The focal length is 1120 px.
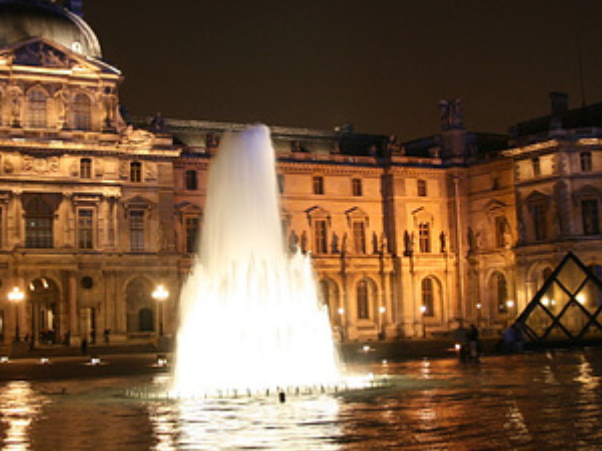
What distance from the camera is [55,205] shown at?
69864 millimetres

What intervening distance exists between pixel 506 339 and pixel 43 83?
3752 centimetres

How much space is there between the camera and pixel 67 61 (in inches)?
2761

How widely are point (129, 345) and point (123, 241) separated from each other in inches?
324

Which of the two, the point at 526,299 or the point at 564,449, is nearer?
the point at 564,449

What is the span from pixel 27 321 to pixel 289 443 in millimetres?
56419

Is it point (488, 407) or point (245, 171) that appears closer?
point (488, 407)

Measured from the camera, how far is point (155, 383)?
30782mm

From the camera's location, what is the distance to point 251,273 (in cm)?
3591

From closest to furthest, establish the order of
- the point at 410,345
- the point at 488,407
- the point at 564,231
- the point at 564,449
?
the point at 564,449 < the point at 488,407 < the point at 410,345 < the point at 564,231

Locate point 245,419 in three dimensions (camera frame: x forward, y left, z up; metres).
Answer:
(19.13, 0.94, -3.31)

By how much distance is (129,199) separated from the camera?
72.8m

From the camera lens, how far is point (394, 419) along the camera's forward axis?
18.2 meters

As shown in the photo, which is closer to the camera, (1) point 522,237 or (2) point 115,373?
(2) point 115,373

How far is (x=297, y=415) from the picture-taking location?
64.1ft

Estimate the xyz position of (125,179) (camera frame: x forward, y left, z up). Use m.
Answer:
(72.41, 11.41, 3.00)

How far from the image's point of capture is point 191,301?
34.9 meters

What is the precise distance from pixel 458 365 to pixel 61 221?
128ft

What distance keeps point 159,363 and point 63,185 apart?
2873cm

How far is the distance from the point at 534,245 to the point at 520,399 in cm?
5859

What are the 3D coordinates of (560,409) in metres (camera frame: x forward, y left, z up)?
(19.22, -4.36, -3.10)

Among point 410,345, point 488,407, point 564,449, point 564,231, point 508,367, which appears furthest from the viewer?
point 564,231

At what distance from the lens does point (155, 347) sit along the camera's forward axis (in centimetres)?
6426
